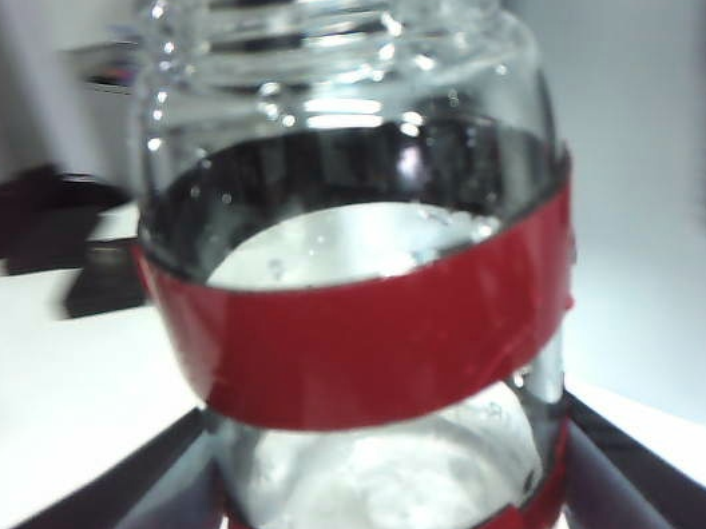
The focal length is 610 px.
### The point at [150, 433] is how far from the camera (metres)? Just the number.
0.339

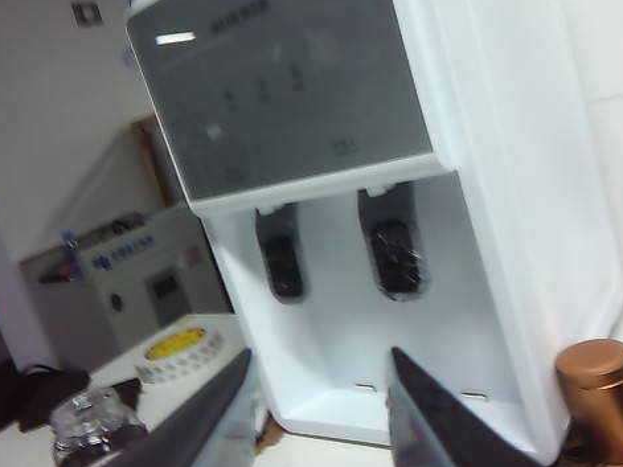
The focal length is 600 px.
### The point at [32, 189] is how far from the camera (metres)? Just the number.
2.241

